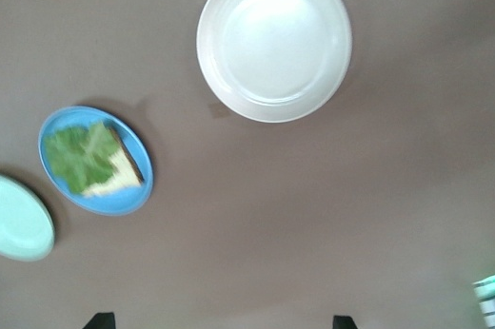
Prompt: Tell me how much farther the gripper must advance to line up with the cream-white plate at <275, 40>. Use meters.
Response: 0.351

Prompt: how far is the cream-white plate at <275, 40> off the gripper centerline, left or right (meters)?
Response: 0.046 to the right

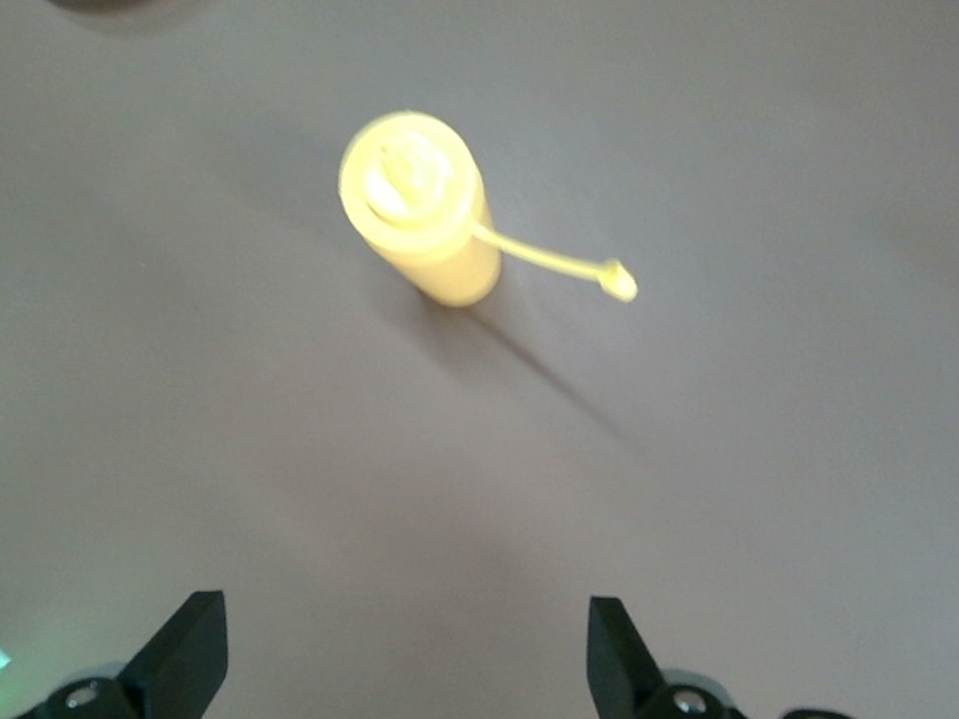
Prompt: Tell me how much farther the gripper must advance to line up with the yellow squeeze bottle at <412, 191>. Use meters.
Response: 0.111

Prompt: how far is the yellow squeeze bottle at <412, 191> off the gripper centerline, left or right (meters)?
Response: 0.006 to the left

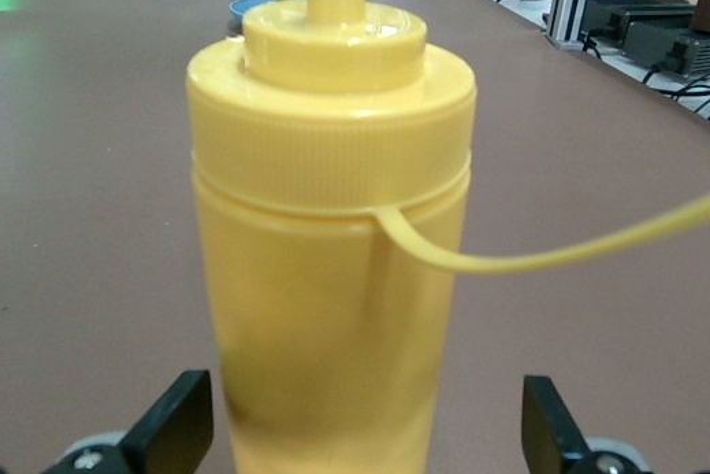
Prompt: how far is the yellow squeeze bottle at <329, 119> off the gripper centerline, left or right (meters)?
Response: 0.003 to the left

